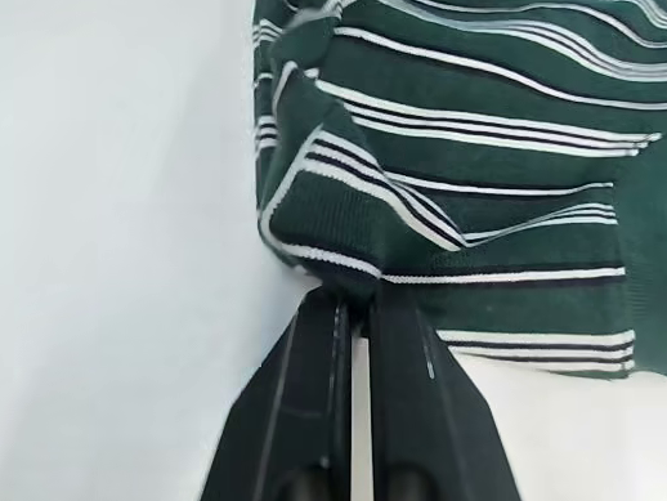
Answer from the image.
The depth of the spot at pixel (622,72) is 16 cm.
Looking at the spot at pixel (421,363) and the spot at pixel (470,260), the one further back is the spot at pixel (470,260).
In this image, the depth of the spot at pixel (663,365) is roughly 10 cm.
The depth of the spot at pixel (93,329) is 10 cm.
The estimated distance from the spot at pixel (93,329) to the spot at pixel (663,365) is 15 cm.
